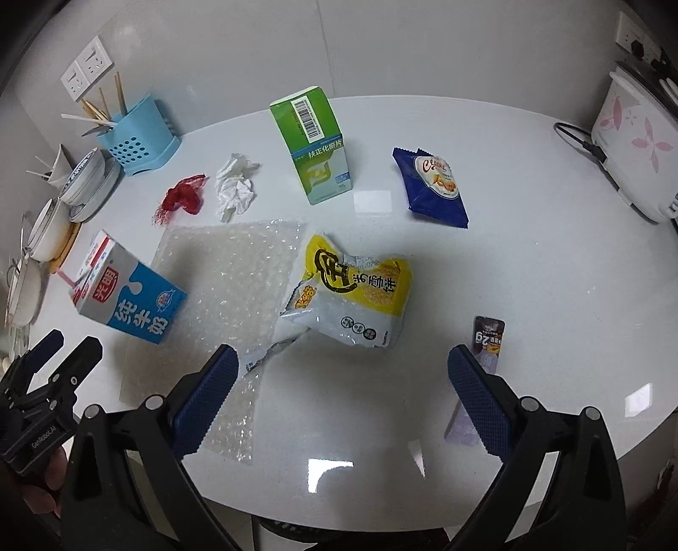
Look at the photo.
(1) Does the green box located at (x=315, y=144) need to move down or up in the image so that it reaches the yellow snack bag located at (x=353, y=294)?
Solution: Down
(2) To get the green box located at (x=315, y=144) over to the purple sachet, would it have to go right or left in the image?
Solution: Right
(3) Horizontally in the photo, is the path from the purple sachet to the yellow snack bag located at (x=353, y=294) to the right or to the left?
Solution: Left
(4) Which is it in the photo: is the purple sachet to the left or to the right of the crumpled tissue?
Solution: Right
